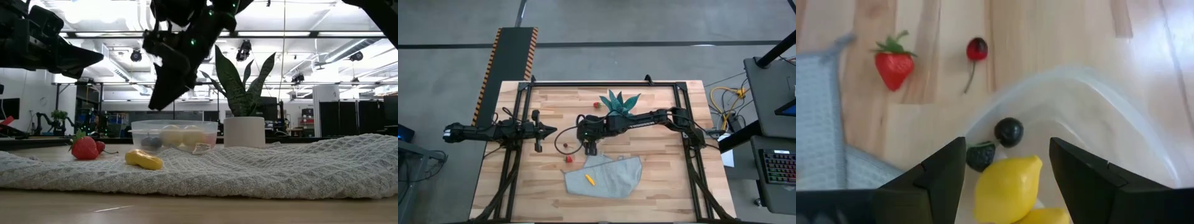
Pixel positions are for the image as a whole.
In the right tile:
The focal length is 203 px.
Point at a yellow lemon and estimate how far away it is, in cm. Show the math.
Location: (1007, 189)
Edge pixels: (975, 188), (1038, 190)
Span in the image = sqrt((1038 - 975)^2 + (190 - 188)^2) = 63 px
Real span: about 4.5 cm
Distance = focal length * real span / span in the image = 203 * 4.5 / 63 = 14.5 cm
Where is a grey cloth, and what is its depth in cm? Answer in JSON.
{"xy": [820, 118], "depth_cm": 17.4}
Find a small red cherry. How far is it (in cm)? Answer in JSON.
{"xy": [976, 48], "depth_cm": 18.8}
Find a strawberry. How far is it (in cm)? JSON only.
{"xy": [894, 63], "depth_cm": 16.8}
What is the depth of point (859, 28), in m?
0.200
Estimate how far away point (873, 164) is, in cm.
17.2
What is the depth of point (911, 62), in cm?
17.9
